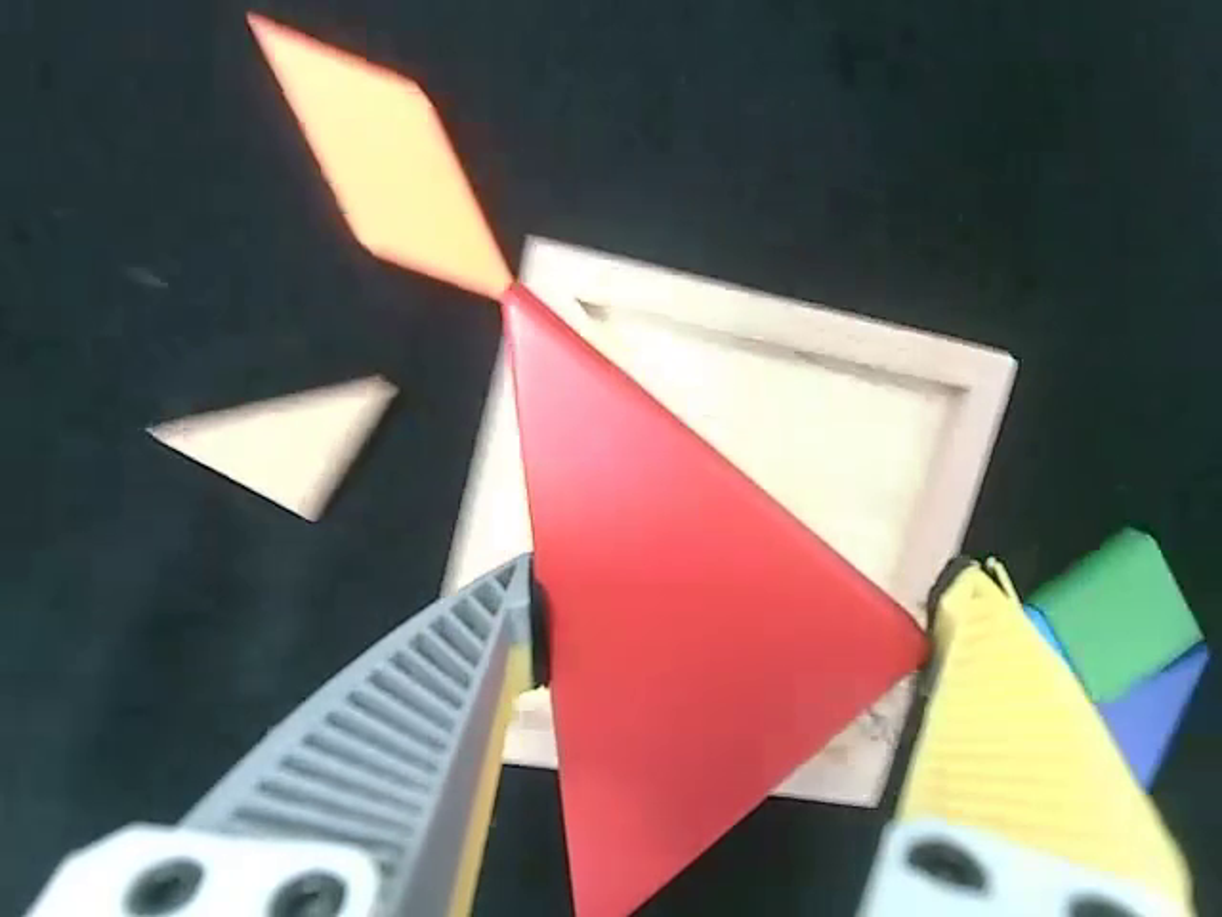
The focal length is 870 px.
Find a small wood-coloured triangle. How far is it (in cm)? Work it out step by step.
Pixel: (279, 438)
Opposite edges: (270, 400), (296, 513)
Apparent span = √((296 − 270)² + (513 − 400)²) = 116 px
Real span ≈ 2.5 cm
Distance = focal length × real span ÷ apparent span = 870 × 2.5 ÷ 116 = 18.8 cm
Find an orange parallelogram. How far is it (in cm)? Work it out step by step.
Pixel: (380, 165)
Opposite edges: (324, 180), (439, 124)
Apparent span = √((439 − 324)² + (180 − 124)²) = 128 px
Real span ≈ 2.7 cm
Distance = focal length × real span ÷ apparent span = 870 × 2.7 ÷ 128 = 18.4 cm
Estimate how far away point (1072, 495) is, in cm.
22.7
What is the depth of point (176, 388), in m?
0.18
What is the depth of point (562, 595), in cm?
12.4
